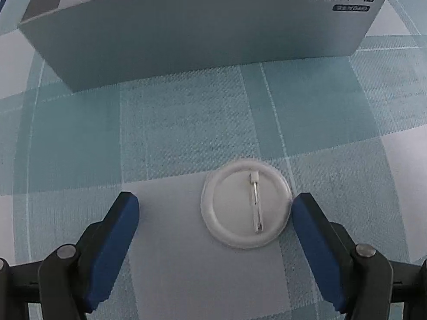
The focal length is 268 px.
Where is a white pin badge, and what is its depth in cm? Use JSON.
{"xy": [246, 203], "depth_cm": 12.0}
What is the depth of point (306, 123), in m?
0.135
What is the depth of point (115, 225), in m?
0.091
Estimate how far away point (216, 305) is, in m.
0.102
